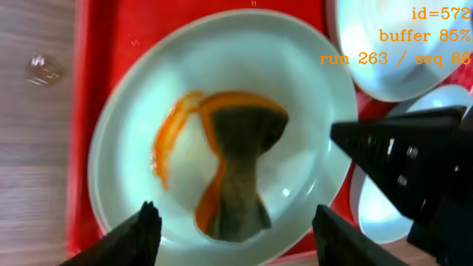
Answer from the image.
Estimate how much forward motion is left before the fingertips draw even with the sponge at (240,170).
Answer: Approx. 5.7 centimetres
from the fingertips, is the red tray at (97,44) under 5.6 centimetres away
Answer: No
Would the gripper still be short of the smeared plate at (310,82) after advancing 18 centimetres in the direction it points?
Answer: No
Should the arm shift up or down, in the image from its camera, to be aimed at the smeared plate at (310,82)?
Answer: Up
